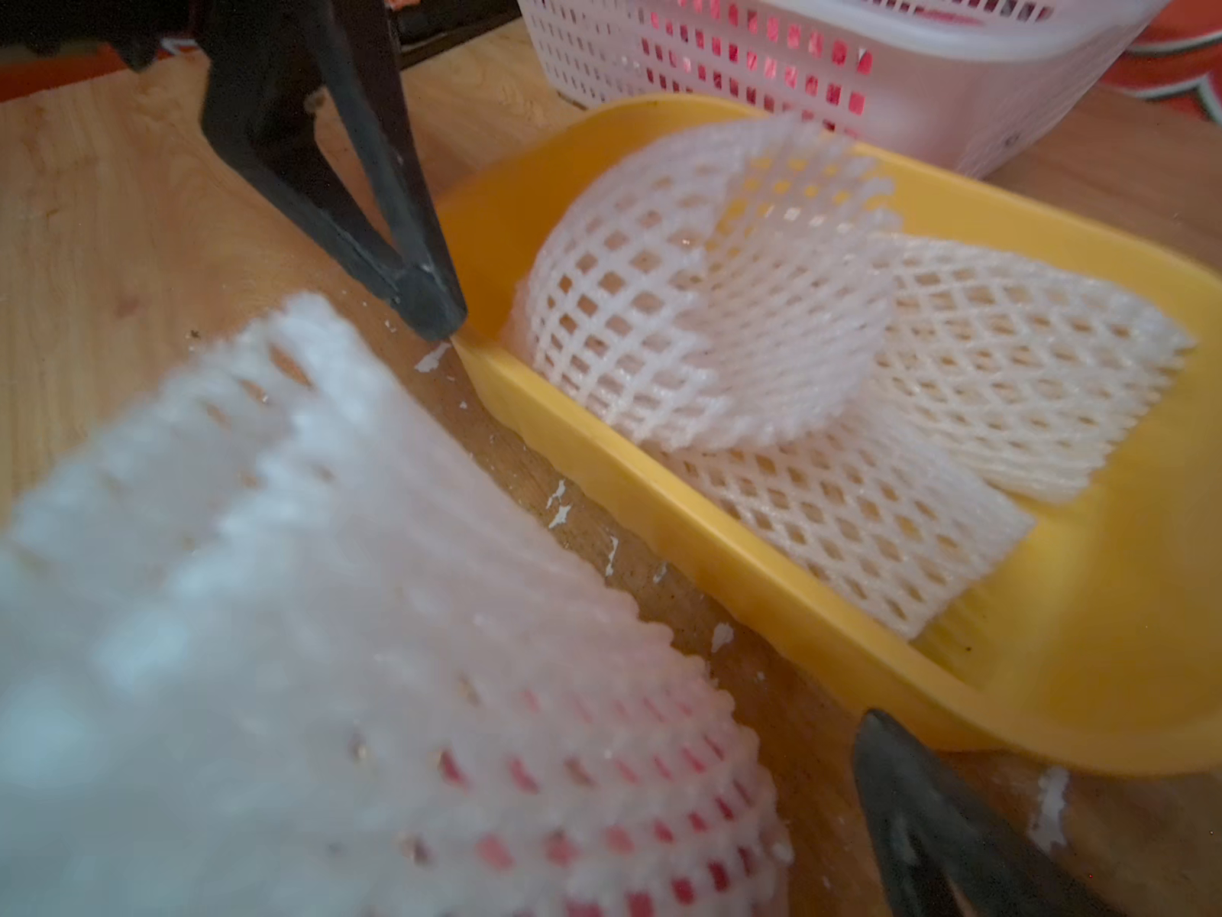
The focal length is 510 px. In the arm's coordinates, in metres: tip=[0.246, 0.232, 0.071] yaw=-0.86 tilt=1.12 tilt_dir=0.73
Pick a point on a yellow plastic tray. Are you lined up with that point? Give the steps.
Yellow plastic tray: pixel (1123, 657)
Where the gripper would land if it went straight down: (615, 783)
Error right in the picture ≈ 0.127 m
Error up in the picture ≈ 0.024 m
Picture right, in the arm's axes = (cos(yaw), sin(yaw)) = (cos(-0.86), sin(-0.86)) = (0.652, -0.758)
Picture up, in the arm's axes = (-sin(yaw), cos(yaw)) = (0.758, 0.652)
Move = error right × picture right + error up × picture up = 0.127 × (0.652, -0.758) + 0.024 × (0.758, 0.652) = (0.101, -0.081) m
Goal = tip + move = (0.246, 0.232) + (0.101, -0.081) = (0.347, 0.151) m
Distance to move = √(0.101² + (-0.081)²) = 0.129 m
Lined up (within 0.02 m)? 0.129 ≥ 0.02, so no
